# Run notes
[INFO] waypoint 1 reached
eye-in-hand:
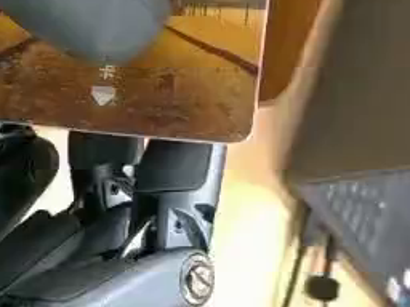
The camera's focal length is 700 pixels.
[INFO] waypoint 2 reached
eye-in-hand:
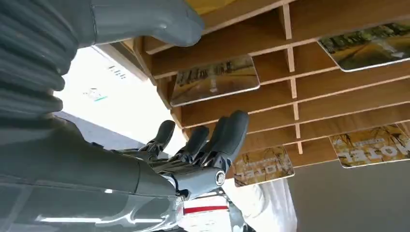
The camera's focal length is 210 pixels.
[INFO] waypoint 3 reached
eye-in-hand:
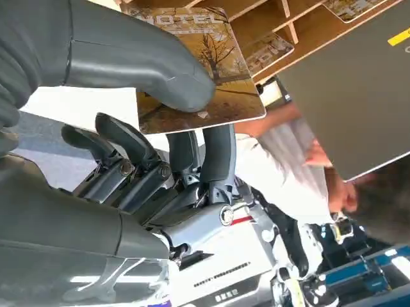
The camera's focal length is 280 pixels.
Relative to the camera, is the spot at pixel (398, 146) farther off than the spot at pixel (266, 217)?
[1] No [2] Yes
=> [1]
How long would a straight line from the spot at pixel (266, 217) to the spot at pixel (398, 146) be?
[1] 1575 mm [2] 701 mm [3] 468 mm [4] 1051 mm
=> [1]
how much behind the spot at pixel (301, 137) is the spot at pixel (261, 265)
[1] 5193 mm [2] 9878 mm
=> [1]
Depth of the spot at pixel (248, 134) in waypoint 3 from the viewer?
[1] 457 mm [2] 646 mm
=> [2]
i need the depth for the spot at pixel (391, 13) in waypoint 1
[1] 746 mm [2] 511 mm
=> [2]
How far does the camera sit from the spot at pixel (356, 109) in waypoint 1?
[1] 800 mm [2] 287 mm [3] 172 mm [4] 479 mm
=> [4]
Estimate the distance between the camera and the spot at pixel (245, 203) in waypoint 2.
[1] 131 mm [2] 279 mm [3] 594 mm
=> [3]
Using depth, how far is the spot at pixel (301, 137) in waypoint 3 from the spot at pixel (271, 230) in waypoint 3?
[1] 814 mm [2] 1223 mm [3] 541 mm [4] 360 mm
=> [2]
